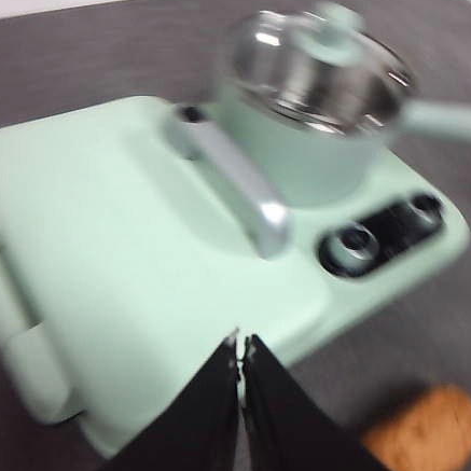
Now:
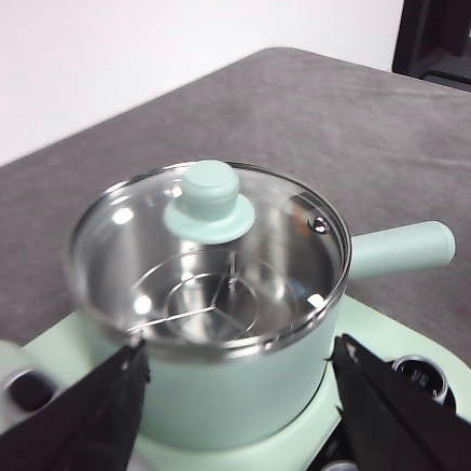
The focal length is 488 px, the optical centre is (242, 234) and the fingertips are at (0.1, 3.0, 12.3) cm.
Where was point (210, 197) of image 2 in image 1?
[335, 26]
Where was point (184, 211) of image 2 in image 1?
[309, 36]
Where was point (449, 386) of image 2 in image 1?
[444, 220]
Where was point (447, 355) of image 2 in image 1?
[449, 203]
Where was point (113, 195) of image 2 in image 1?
[261, 19]
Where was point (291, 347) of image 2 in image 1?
[350, 141]
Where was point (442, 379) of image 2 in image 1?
[439, 214]
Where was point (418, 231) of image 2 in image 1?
[464, 110]
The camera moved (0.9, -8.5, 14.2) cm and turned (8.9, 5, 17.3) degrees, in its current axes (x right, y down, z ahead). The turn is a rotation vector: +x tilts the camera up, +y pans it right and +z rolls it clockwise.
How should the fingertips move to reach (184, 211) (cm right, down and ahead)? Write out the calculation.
Match in image 1: (309, 36)
Lens distortion: small
Corrected for the turn = (309, 36) rotated by (-8.9, -5, -17.3) degrees = (217, 115)
Disparity in y = 115 - 211 = -96 px
Pixels from centre = 115 - 234 = -119 px
Depth = (focal length * move down - pixels from centre * move ahead) / disparity = (488 * (-8.5) - (-119) * 14.2) / (-96) = (-4148 - (-1689.8)) / (-96) = -2458.2 / (-96) = 25.6 cm
Right of the camera = (x - centre x) * depth / focal length = (184 - 242) * 25.6 / 488 = -3.0 cm
Down from the camera = (y - centre y) * depth / focal length = (211 - 234) * 25.6 / 488 = -1.2 cm
From the fingertips = (right, down, depth) - fingertips = (-3.0, -1.2, 25.6) - (0.1, 3.0, 12.3) = (-3.1, -4.2, 13.3) cm
Between the fingers? no
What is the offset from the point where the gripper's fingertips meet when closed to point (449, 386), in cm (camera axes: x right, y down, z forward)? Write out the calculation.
Match in image 1: (444, 220)
Lens distortion: small
Corrected for the turn = (444, 220) rotated by (-8.9, -5, -17.3) degrees = (394, 243)
Disparity in y = 243 - 386 = -143 px
Pixels from centre = 243 - 234 = 9 px
Depth = (focal length * move down - pixels from centre * move ahead) / disparity = (488 * (-8.5) - 9 * 14.2) / (-143) = (-4148 - 127.8) / (-143) = -4275.8 / (-143) = 29.9 cm
Right of the camera = (x - centre x) * depth / focal length = (449 - 242) * 29.9 / 488 = 12.7 cm
Down from the camera = (y - centre y) * depth / focal length = (386 - 234) * 29.9 / 488 = 9.3 cm
From the fingertips = (right, down, depth) - fingertips = (12.7, 9.3, 29.9) - (0.1, 3.0, 12.3) = (12.6, 6.3, 17.6) cm
Between the fingers? no
